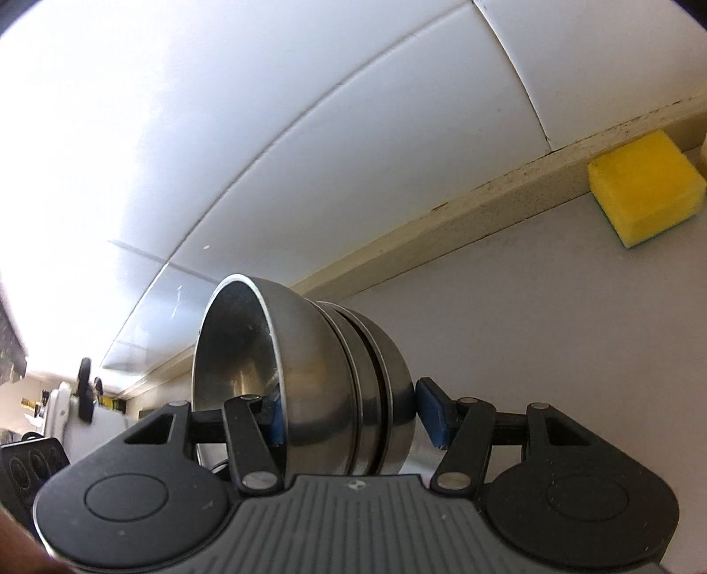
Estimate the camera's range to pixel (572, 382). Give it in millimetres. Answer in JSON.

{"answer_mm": 176}

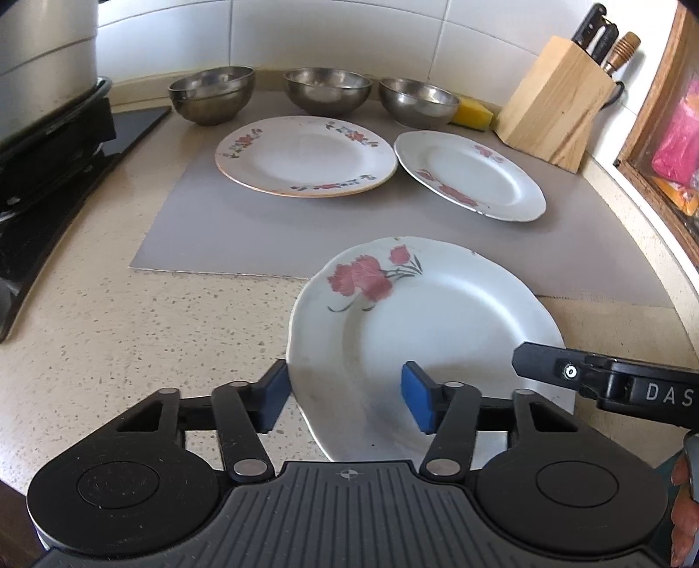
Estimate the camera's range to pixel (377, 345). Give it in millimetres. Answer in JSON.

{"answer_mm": 180}

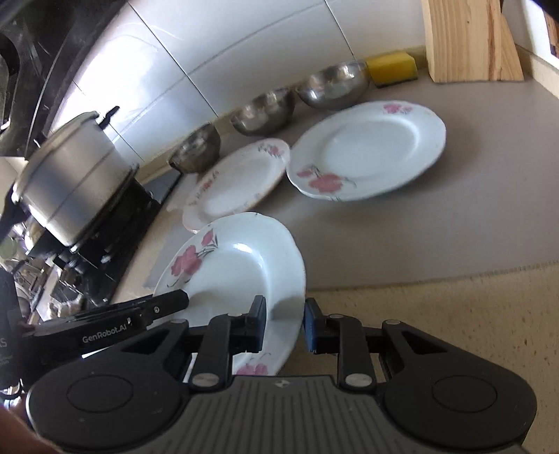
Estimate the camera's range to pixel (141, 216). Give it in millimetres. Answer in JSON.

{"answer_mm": 474}

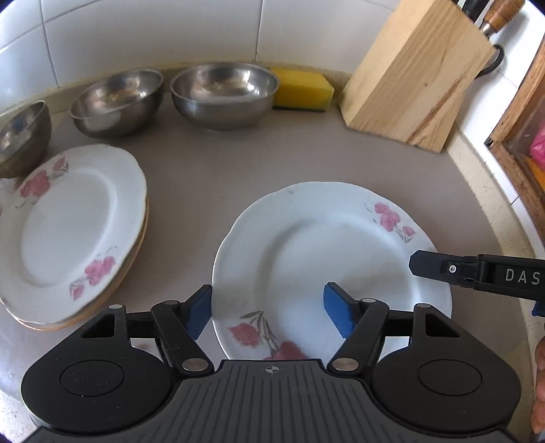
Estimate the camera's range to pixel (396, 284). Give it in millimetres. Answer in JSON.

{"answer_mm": 163}

